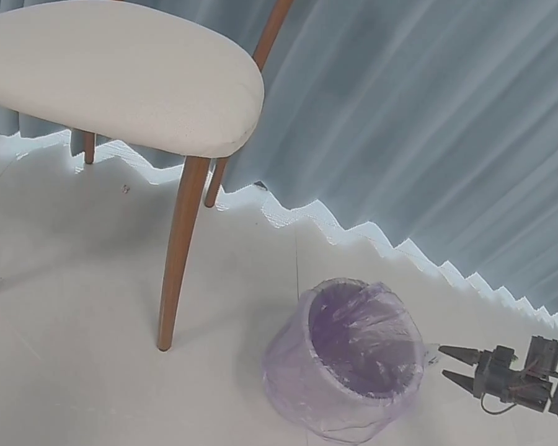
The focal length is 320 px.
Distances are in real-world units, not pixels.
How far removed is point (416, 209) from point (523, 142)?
40.2cm

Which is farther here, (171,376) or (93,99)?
(171,376)

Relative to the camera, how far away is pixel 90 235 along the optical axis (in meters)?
0.730

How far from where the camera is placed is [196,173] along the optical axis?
36.0 cm

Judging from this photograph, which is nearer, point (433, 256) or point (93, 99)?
point (93, 99)

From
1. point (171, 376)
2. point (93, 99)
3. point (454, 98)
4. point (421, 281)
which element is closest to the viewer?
point (93, 99)

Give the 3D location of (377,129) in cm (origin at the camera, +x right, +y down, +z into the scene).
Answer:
(25.1, -25.7, 83.9)

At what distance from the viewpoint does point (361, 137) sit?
829mm

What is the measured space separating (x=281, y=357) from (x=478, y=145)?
0.819m

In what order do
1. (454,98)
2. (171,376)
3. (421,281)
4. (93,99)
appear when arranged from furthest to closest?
(421,281), (454,98), (171,376), (93,99)

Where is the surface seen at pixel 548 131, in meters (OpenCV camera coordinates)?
(0.748, -0.316, 0.744)

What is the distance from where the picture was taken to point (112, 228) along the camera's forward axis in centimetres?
76.5

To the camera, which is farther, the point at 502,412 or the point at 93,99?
the point at 502,412

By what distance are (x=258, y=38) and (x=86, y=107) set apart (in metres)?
0.551

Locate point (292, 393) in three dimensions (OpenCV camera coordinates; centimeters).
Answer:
(1.5, 27.8, 48.5)

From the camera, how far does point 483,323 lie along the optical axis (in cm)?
103.5

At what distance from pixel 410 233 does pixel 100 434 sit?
105.5 cm

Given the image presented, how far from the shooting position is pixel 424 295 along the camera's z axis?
1024 mm

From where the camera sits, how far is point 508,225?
97.4 centimetres

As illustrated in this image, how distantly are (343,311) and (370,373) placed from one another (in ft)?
0.435

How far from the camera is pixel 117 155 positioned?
91.0 cm

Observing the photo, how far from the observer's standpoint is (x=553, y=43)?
2.018ft

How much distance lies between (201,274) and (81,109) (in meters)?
0.562
